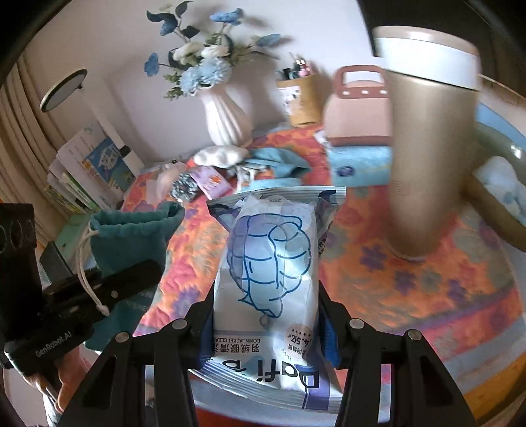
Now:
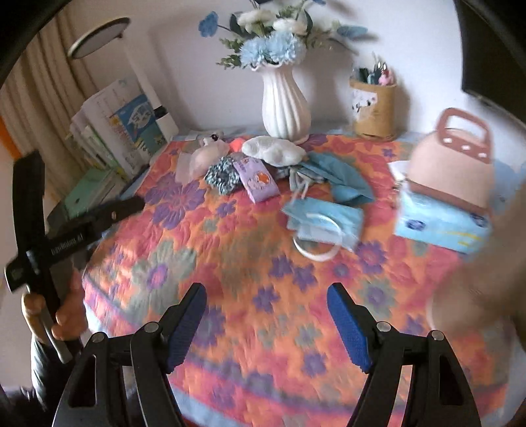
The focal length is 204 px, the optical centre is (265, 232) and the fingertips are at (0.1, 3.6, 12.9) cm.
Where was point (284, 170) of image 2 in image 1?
[232, 169]
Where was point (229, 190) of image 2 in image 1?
[191, 197]
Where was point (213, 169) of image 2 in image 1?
[175, 184]
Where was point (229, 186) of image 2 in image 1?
[190, 194]
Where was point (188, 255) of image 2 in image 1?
[167, 257]
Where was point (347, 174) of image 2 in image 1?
[284, 156]
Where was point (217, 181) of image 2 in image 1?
[180, 193]
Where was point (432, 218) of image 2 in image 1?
[356, 159]
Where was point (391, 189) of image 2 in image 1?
[321, 154]
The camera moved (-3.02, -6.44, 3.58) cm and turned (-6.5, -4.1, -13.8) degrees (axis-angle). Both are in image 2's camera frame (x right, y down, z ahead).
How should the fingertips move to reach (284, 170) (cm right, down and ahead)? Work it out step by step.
In image 1: (232, 169)
Lens distortion: too large to triangulate
Depth by eye ≈ 30.1 cm
Right of the camera ≈ 2.8 cm
Down from the camera ≈ -9.5 cm
From the fingertips = (right, down, depth) − fingertips = (2.8, -9.5, 30.1) − (0.1, 3.6, 12.9) = (2.7, -13.1, 17.2) cm
Between the fingers? no
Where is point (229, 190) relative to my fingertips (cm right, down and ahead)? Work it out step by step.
In image 1: (191, 197)
Lens distortion: too large to triangulate
Depth by eye ≈ 31.2 cm
Right of the camera ≈ -5.7 cm
Down from the camera ≈ -6.7 cm
From the fingertips = (right, down, depth) − fingertips = (-5.7, -6.7, 31.2) − (0.1, 3.6, 12.9) = (-5.8, -10.3, 18.3) cm
Between the fingers? no
